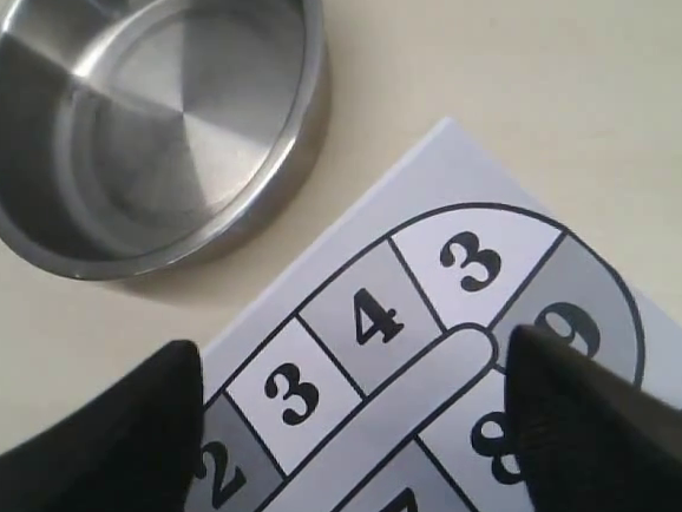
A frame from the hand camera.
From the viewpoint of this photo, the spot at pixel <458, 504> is 21.2 cm away.
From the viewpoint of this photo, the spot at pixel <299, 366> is 24.2 cm away.
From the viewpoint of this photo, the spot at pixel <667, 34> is 22.1 cm away.
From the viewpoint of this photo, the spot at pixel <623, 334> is 20.5 cm away.
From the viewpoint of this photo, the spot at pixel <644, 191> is 21.2 cm away.
